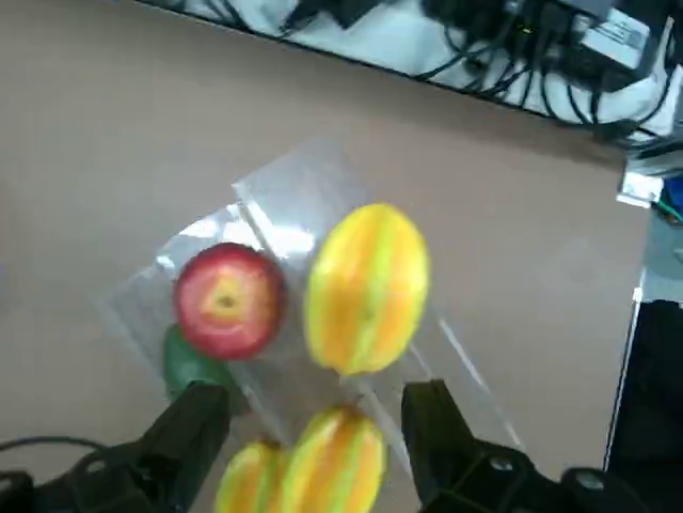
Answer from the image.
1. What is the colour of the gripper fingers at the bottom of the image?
The gripper fingers are black.
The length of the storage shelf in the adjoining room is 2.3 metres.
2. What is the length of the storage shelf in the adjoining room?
The storage shelf in the adjoining room is 2.3 metres long.
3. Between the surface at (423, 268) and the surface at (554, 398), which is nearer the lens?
The surface at (423, 268).
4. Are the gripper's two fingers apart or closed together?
The two fingers are apart.
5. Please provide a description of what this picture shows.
The picture shows a red apple-like fruit, yellow and orange ribbed fruits and a dark green object on or near clear plastic bags on a tan surface, with black gripper fingers in the foreground and cables and electronic equipment at the top.
